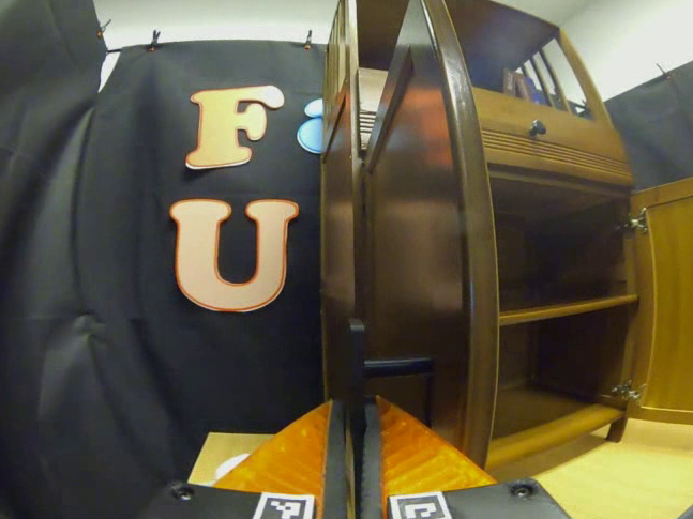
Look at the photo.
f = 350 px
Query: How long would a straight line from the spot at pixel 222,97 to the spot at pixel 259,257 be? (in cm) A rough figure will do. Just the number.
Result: 56
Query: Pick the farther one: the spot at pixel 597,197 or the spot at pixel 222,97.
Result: spot at pixel 222,97
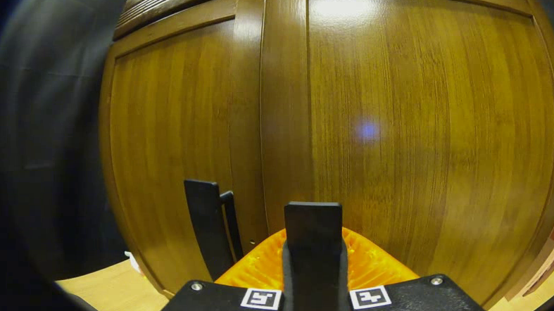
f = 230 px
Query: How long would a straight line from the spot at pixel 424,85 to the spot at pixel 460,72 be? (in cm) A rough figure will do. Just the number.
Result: 3
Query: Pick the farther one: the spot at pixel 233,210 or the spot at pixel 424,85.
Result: spot at pixel 233,210
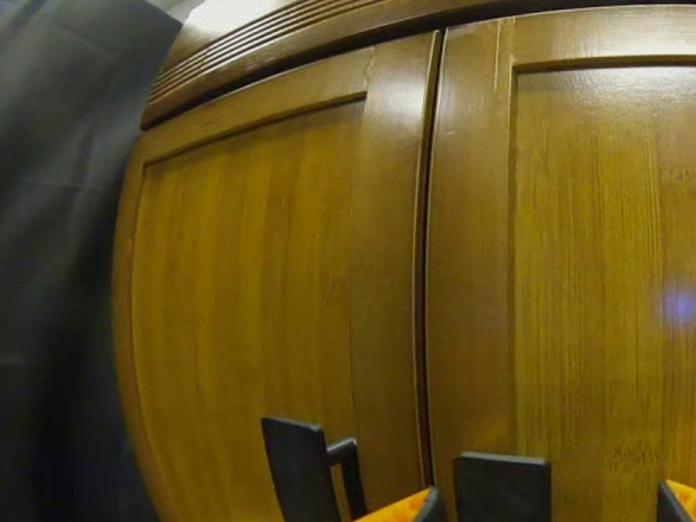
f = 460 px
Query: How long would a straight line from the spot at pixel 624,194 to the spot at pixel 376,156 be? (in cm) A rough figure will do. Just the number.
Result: 10
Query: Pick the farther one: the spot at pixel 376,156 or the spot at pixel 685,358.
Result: spot at pixel 376,156
